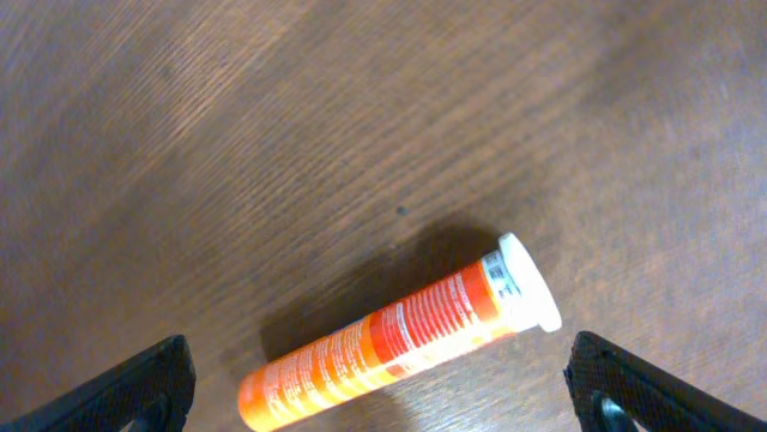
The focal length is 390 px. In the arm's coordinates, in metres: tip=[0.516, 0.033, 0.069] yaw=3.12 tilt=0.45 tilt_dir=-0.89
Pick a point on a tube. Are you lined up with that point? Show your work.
Tube: at (491, 300)
Spot straight below the gripper: (422, 295)
Gap right in the picture: about 0.025 m
Gap up in the picture: about 0.003 m
Picture right, in the arm's axes = (cos(yaw), sin(yaw)) = (cos(3.12), sin(3.12)) = (-1.000, 0.022)
Picture up, in the arm's axes = (-sin(yaw), cos(yaw)) = (-0.022, -1.000)
Move = gap right * picture right + gap up * picture up = 0.025 * (-1.000, 0.022) + 0.003 * (-0.022, -1.000) = (-0.025, -0.002) m
Target = tip + move = (0.516, 0.033) + (-0.025, -0.002) = (0.491, 0.031) m
Distance to move = sqrt((-0.025)^2 + (-0.002)^2) = 0.025 m
Lined up (within 0.02 m)? 0.025 >= 0.02, so no
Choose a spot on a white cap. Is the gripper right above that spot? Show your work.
White cap: at (518, 259)
Spot straight below the gripper: (422, 295)
Gap right in the picture: about 0.033 m
Gap up in the picture: about 0.016 m
Picture right, in the arm's axes = (cos(yaw), sin(yaw)) = (cos(3.12), sin(3.12)) = (-1.000, 0.022)
Picture up, in the arm's axes = (-sin(yaw), cos(yaw)) = (-0.022, -1.000)
Move = gap right * picture right + gap up * picture up = 0.033 * (-1.000, 0.022) + 0.016 * (-0.022, -1.000) = (-0.033, -0.015) m
Target = tip + move = (0.516, 0.033) + (-0.033, -0.015) = (0.483, 0.018) m
Distance to move = sqrt((-0.033)^2 + (-0.015)^2) = 0.036 m
Lined up (within 0.02 m)? 0.036 >= 0.02, so no
